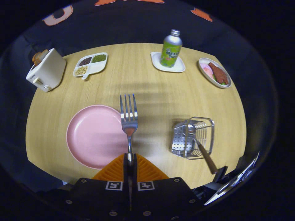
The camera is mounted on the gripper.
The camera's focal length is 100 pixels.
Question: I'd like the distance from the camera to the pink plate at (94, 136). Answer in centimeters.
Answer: It's 25.6 cm away.

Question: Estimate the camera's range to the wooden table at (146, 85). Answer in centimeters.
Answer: Roughly 33.5 cm from the viewpoint.

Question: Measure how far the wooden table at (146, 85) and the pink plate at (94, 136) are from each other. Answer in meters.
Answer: About 0.254 m, straight-line.

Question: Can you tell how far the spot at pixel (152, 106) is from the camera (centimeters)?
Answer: It's about 31.2 cm away.

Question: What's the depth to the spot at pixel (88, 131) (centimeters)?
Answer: Maybe 25.9 cm.

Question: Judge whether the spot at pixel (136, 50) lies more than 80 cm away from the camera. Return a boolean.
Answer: False

